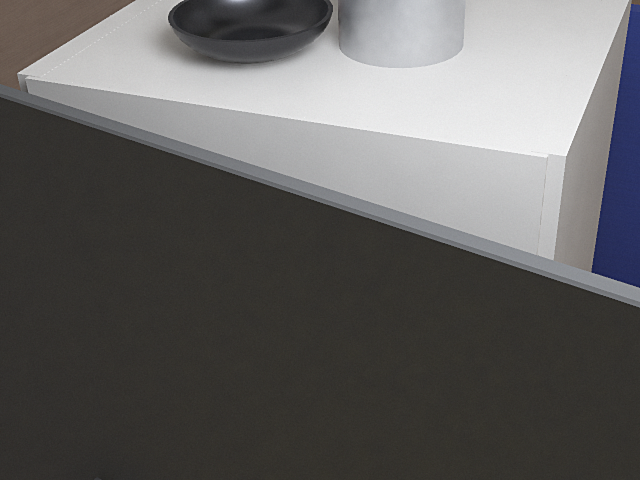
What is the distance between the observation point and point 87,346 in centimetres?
43.2

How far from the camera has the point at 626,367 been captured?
0.857 feet

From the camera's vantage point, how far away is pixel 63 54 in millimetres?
599

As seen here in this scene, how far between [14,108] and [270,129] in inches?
6.84

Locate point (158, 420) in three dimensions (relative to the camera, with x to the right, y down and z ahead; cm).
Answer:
(-7.3, 8.2, 42.7)

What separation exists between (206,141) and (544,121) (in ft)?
0.620

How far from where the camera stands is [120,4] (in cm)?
411.8

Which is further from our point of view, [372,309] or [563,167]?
[563,167]

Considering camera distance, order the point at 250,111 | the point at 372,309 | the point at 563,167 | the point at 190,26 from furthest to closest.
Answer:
1. the point at 190,26
2. the point at 250,111
3. the point at 563,167
4. the point at 372,309

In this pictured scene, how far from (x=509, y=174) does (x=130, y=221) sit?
205 millimetres

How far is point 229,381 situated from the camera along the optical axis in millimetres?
379

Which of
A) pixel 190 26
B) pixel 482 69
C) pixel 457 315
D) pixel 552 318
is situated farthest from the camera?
pixel 190 26

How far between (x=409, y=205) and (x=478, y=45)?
0.137 metres

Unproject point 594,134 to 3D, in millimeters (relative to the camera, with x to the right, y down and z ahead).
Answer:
(171, -66, 587)

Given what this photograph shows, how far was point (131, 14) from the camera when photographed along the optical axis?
0.656 metres

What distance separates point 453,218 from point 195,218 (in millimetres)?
201

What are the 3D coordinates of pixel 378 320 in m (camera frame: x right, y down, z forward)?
(0.019, 0.026, 0.310)

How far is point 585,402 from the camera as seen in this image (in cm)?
27.6

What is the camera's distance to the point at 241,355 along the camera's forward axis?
1.198 feet

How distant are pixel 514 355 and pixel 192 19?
39.2cm

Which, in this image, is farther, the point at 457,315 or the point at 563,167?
the point at 563,167

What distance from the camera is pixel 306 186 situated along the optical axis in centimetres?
30.7

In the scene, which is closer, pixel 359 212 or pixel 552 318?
pixel 552 318
